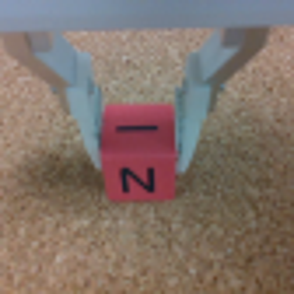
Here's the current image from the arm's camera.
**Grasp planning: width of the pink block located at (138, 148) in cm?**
3.1 cm

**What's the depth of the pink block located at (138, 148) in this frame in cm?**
16.4 cm

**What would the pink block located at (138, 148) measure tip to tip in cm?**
4.5 cm

